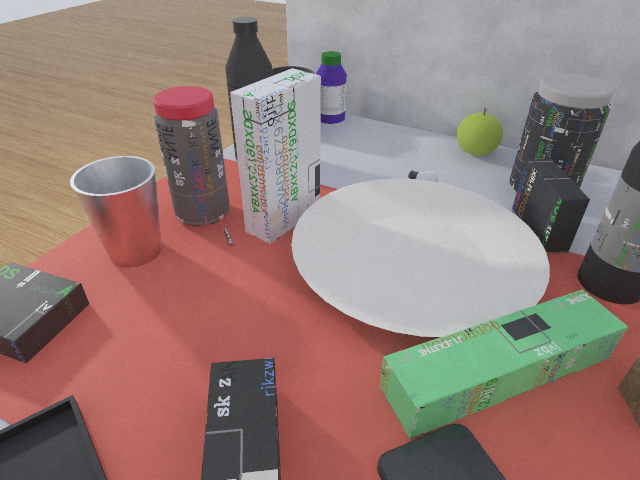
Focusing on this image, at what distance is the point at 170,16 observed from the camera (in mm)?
4531

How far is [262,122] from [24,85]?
3296mm

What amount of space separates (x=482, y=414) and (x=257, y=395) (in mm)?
169

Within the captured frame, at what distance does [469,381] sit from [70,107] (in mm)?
2998

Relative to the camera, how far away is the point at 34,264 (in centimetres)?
49.2

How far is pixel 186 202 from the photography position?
1.709 feet

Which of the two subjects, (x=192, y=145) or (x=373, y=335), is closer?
(x=373, y=335)

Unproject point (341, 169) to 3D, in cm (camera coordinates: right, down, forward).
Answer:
(3.0, -9.7, 65.8)

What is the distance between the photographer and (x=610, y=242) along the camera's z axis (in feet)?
1.407

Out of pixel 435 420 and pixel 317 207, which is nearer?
pixel 435 420

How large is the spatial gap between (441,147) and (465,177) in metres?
0.090

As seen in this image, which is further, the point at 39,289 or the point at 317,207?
the point at 317,207

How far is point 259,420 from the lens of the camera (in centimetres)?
31.1

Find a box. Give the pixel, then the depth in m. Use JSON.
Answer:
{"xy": [497, 360], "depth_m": 0.349}

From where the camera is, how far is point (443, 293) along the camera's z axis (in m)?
0.456

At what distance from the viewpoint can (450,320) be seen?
0.415 m

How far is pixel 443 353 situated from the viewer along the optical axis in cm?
35.3

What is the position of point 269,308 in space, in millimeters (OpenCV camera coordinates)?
(-47, 64, 444)
